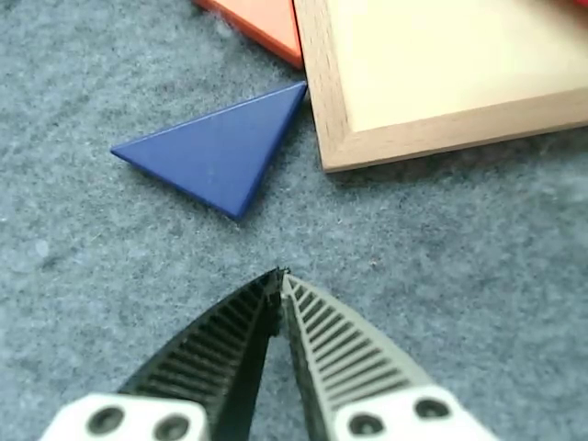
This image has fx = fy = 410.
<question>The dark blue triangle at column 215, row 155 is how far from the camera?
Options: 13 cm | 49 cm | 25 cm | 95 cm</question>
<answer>13 cm</answer>
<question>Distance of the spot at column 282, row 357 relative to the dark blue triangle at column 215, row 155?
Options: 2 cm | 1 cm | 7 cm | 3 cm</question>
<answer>7 cm</answer>
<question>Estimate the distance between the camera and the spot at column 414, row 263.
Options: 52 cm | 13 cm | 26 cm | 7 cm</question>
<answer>13 cm</answer>
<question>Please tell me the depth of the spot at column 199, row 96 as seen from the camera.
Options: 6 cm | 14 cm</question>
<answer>14 cm</answer>
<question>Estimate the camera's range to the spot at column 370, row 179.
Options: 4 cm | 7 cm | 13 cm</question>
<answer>13 cm</answer>
